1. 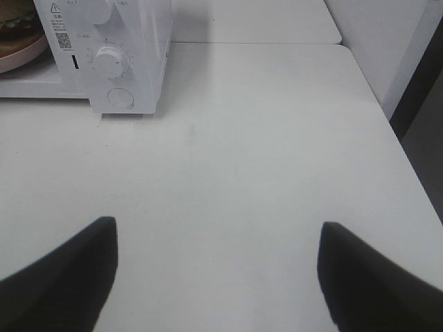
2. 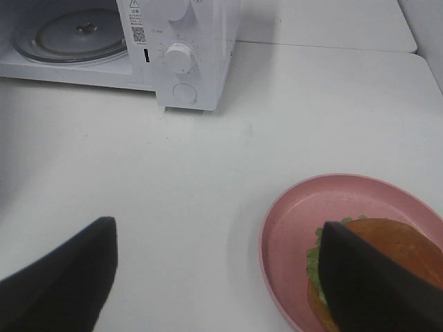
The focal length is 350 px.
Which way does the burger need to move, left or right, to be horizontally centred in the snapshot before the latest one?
right
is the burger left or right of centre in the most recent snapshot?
right
